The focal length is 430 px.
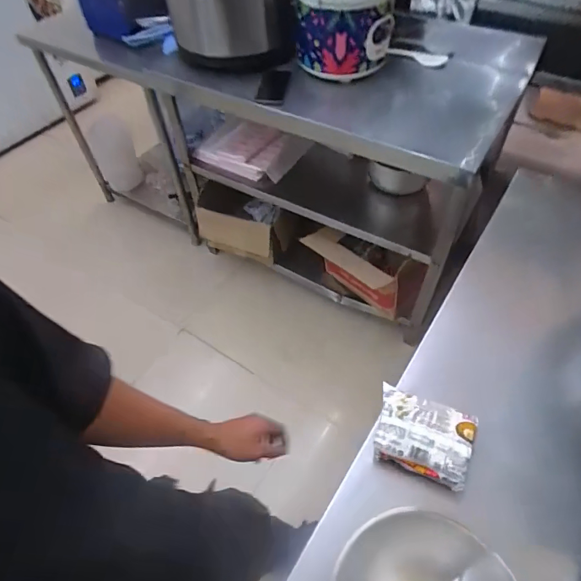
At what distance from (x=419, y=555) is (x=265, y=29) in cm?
151.2

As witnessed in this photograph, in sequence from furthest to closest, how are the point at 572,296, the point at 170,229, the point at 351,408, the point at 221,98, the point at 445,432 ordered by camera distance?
1. the point at 170,229
2. the point at 351,408
3. the point at 221,98
4. the point at 572,296
5. the point at 445,432

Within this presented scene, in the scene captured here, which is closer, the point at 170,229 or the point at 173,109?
the point at 173,109

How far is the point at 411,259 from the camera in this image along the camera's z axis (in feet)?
4.476

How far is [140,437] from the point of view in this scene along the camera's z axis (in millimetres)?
553

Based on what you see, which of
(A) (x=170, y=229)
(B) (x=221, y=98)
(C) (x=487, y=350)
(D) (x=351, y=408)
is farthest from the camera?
(A) (x=170, y=229)

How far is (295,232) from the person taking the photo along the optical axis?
161.8 centimetres

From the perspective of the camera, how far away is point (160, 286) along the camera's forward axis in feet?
8.263

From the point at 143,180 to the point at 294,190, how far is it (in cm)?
77.5

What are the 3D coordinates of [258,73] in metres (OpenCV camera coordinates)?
(-0.089, -0.595, 1.172)

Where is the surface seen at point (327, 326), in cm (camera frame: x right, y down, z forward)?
(19.1, 18.3, 219.0)

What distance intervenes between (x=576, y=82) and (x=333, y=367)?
57.17 inches

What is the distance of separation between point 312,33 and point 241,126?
0.488 m

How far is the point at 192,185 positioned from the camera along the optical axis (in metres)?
1.856

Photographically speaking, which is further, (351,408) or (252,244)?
(351,408)

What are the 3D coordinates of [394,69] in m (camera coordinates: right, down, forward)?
(0.300, -0.638, 1.236)

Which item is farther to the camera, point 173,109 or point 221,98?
point 173,109

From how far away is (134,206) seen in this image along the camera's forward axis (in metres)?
2.422

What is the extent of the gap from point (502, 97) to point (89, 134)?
6.037ft

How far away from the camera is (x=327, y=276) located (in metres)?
1.733

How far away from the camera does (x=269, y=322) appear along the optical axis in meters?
2.343

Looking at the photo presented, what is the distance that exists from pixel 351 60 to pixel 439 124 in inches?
14.06

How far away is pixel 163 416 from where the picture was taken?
56.6 cm
